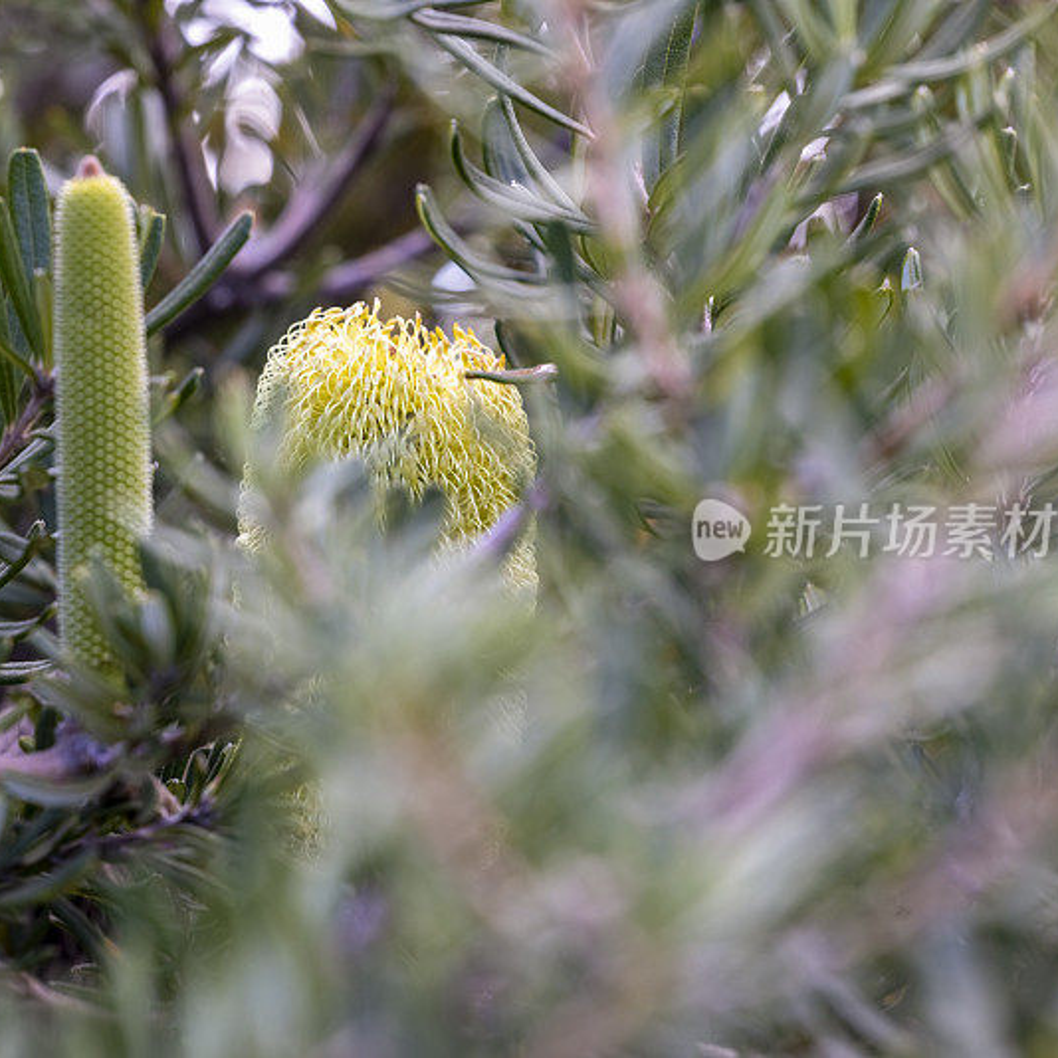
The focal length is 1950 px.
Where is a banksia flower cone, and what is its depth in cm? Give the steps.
Location: (98, 399)
Edge pixels: (90, 161), (98, 668)
Size in pixels = √((98 - 90)² + (668 - 161)²) = 507 px
Real size ≈ 12.2 cm
Distance = focal length · real size / size in pixels = 1950 · 12.2 / 507 = 46.9 cm
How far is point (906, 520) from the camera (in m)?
0.411
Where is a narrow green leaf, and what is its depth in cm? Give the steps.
Location: (30, 209)
Edge pixels: (22, 147), (40, 270)
Size in pixels = √((40 - 22)² + (270 - 147)²) = 124 px
Real size ≈ 3.4 cm
Distance = focal length · real size / size in pixels = 1950 · 3.4 / 124 = 53.5 cm
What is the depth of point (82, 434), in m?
0.470
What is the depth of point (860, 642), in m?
0.379
